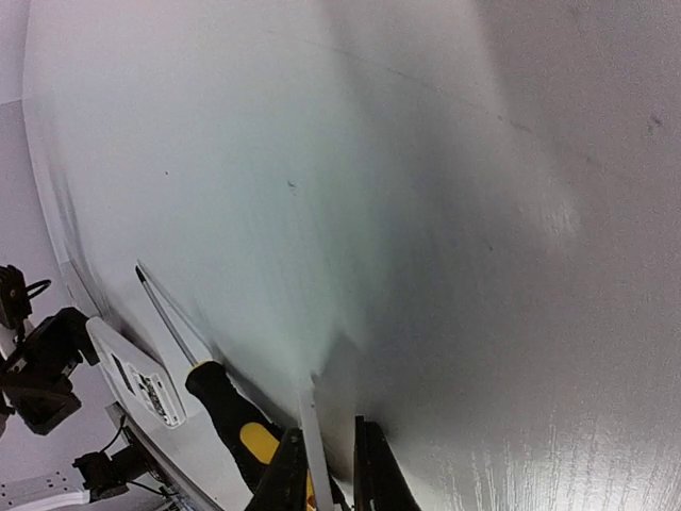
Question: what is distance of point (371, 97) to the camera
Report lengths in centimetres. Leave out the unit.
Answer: 6.1

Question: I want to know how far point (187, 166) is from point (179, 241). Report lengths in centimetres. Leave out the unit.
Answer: 3.4

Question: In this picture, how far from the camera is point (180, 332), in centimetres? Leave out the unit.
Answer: 16.8

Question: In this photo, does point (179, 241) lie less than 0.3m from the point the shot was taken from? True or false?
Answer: True

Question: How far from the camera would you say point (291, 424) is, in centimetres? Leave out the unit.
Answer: 12.3

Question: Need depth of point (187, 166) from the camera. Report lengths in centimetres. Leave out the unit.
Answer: 11.1

